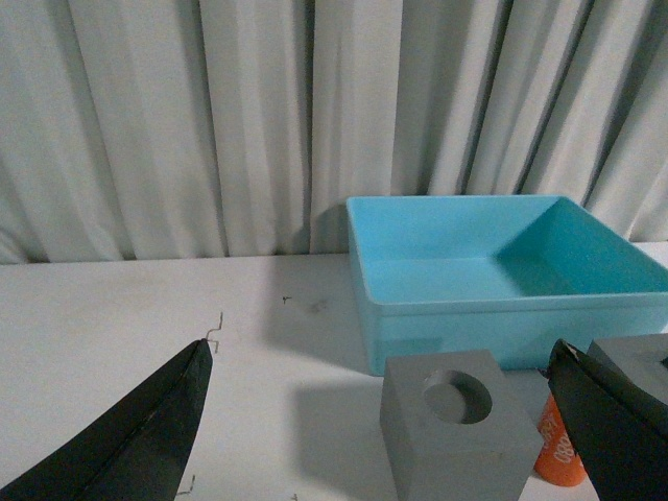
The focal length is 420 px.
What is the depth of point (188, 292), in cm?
55.2
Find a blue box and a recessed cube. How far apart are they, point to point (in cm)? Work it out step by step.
Blue box: pixel (504, 276), depth ≈ 59.2 cm
Recessed cube: pixel (462, 440), depth ≈ 27.7 cm
Difference in the image plane ≈ 18.4 cm
Depth difference = 59.2 − 27.7 = 31.5 cm
Distance = √(difference in the image plane² + depth difference²) = √(18.4² + 31.5²) = 36.5 cm
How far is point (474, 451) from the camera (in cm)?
27.1
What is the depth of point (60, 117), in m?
0.484
